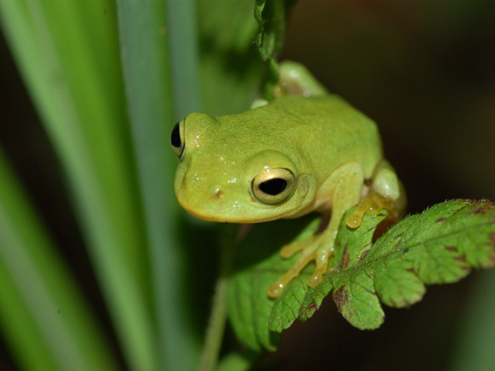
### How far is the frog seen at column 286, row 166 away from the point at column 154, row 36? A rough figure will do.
around 18 mm

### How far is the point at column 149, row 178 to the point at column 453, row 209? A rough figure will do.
around 30 mm

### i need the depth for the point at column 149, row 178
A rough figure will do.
around 84 mm

